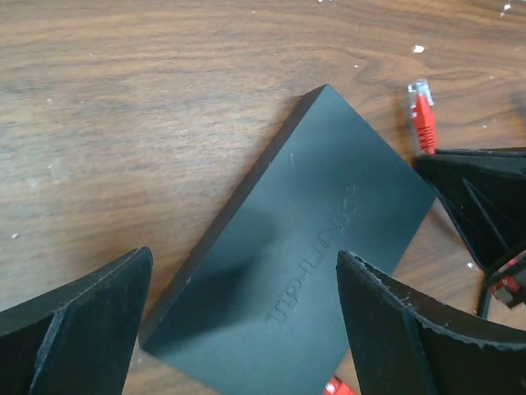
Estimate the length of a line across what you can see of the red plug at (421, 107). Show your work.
Physical span: about 4.6 cm
Edges: (418, 80), (428, 153)
Span in the image = sqrt((428 - 418)^2 + (153 - 80)^2) = 74 px
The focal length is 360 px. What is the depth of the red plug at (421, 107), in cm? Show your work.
Distance from the camera = focal length * physical span / span in the image = 360 * 4.6 / 74 = 22.4 cm
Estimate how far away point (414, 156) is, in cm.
24.1
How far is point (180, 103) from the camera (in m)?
0.184
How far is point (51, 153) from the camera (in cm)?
16.4
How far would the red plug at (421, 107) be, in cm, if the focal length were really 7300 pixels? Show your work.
Distance from the camera = focal length * physical span / span in the image = 7300 * 4.6 / 74 = 453.8 cm
